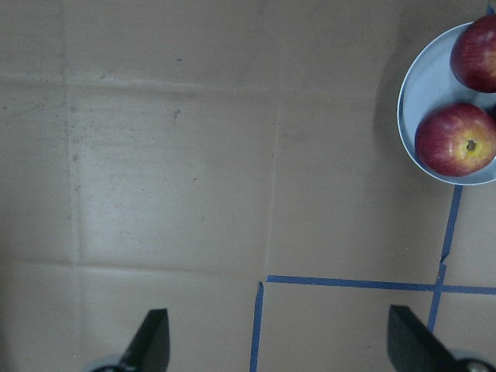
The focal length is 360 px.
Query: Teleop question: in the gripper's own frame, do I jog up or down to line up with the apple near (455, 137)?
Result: The gripper should go up.
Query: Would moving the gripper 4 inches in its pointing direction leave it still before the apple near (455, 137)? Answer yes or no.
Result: Yes.
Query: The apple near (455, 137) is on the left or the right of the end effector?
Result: Right, judging by the image.
